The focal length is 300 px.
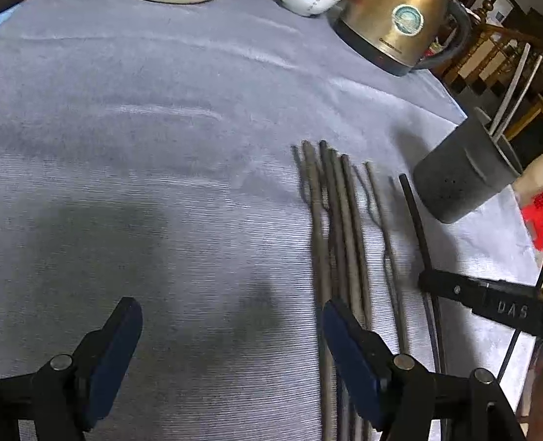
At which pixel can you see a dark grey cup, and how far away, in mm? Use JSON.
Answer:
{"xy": [460, 176], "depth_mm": 236}

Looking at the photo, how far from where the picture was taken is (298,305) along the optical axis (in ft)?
0.560

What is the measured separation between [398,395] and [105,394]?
0.271 feet

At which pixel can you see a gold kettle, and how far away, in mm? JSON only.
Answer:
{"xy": [398, 15], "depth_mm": 346}

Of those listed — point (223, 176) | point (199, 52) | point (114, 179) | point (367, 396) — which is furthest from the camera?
point (199, 52)

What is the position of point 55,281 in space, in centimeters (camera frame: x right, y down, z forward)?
(-10.6, 3.1, 11.9)

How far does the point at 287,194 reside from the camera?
8.09 inches

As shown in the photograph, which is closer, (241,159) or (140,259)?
(140,259)

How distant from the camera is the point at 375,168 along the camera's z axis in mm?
266

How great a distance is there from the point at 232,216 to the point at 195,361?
0.284 feet

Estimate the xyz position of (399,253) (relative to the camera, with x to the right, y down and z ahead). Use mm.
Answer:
(104, 26, 226)

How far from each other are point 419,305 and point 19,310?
0.264 metres

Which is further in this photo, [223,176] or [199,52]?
[199,52]

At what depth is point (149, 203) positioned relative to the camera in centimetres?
16.1

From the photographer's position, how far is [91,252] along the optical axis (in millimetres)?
135

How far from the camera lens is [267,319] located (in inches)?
6.25

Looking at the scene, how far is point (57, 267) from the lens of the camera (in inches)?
4.83

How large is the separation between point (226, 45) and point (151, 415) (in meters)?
0.322

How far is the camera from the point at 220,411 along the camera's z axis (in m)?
0.126

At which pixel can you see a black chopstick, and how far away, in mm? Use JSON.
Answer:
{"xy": [414, 211], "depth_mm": 258}
